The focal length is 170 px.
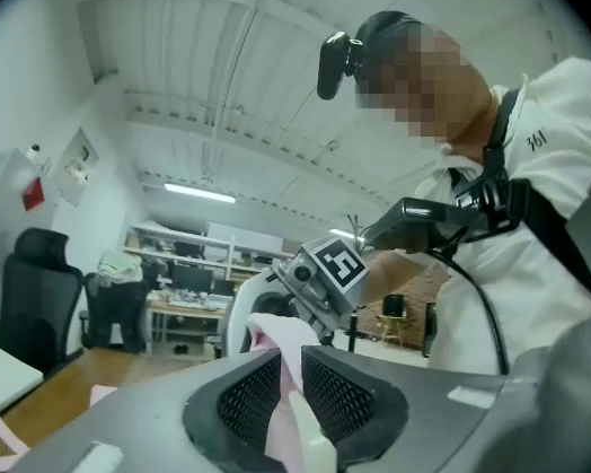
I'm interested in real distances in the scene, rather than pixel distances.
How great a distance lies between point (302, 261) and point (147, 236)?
154.74 inches

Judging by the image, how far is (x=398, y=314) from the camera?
3228 millimetres

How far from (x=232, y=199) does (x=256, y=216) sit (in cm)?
127.7

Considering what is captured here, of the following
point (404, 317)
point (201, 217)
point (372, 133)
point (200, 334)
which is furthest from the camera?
point (201, 217)

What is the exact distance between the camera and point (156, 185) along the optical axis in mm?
2730

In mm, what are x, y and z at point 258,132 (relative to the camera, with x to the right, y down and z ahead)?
(-434, -1296, 1940)

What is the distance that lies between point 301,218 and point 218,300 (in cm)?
265.0

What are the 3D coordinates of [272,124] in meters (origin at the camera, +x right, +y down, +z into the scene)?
(-0.252, -1.312, 1.822)

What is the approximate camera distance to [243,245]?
3.201 meters

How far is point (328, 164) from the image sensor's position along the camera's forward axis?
2384mm

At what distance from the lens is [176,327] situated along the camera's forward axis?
7.922 feet

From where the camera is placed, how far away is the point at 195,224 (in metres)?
4.012

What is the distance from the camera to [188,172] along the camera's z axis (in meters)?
2.678

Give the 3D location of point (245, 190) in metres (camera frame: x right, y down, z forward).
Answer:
(-0.974, -0.925, 3.237)

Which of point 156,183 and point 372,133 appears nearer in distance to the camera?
point 372,133

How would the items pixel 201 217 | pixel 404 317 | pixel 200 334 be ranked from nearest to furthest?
1. pixel 200 334
2. pixel 404 317
3. pixel 201 217

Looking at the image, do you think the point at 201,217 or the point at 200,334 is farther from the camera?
the point at 201,217

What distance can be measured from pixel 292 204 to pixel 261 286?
3.568 m

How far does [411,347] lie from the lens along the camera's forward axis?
9.005 ft

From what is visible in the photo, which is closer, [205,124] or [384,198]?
[205,124]

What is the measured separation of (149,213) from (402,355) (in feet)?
20.798

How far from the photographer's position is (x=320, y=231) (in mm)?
4592

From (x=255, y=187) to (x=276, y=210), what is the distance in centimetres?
82.4
